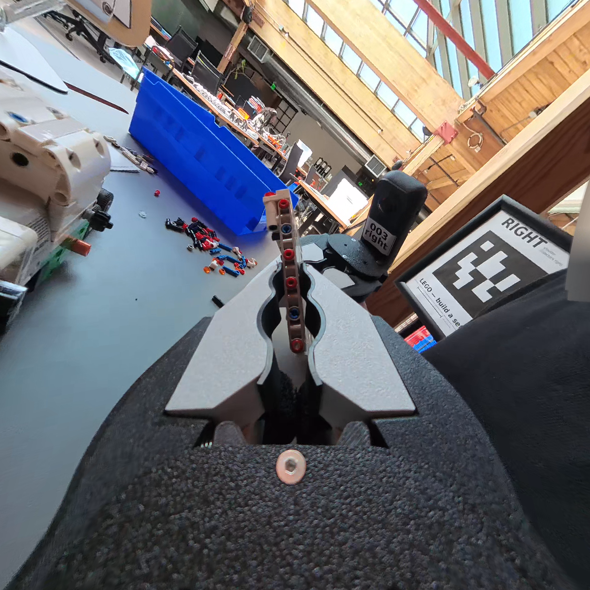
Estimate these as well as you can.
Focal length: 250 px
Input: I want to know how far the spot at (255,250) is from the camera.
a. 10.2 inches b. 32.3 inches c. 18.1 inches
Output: c. 18.1 inches
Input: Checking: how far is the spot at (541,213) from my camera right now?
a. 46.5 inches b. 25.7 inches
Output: b. 25.7 inches
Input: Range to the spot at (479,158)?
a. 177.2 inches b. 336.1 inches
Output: a. 177.2 inches
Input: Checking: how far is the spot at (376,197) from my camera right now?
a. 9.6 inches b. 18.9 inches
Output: a. 9.6 inches
